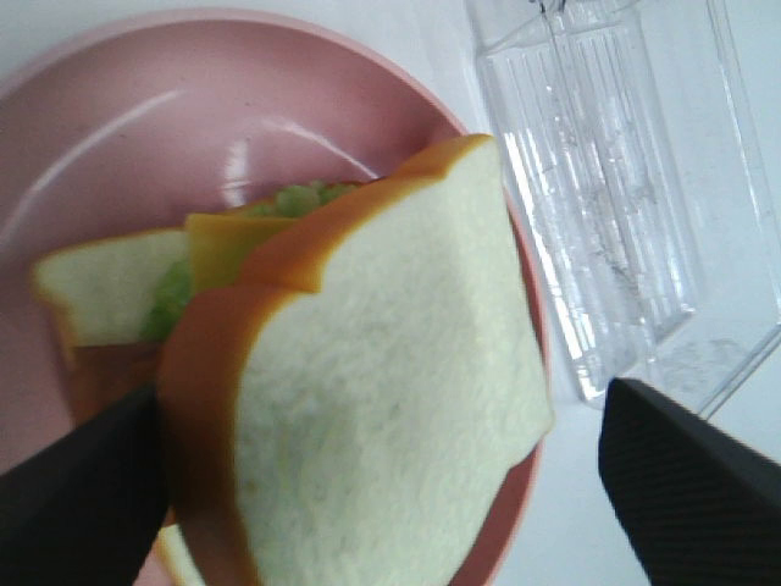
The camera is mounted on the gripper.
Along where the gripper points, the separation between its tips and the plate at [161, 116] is 84 millimeters.
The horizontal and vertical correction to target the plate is 66 millimeters left and 50 millimeters up.
